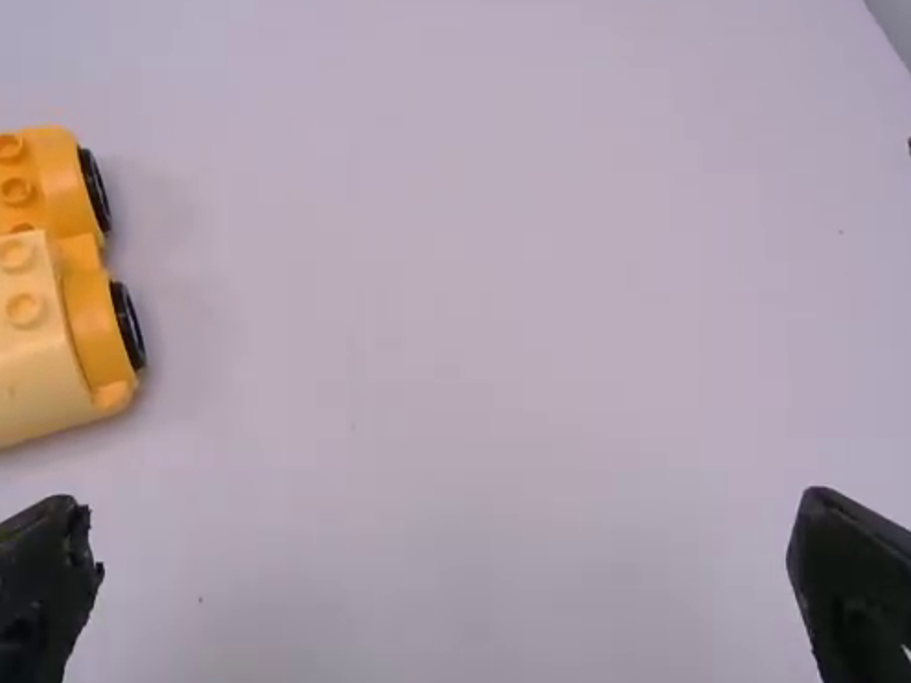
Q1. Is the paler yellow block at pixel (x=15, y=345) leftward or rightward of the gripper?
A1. Left

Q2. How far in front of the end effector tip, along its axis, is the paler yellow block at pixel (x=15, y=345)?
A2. 81 mm

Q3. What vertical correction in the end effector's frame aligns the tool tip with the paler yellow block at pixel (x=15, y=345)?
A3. Down 21 mm

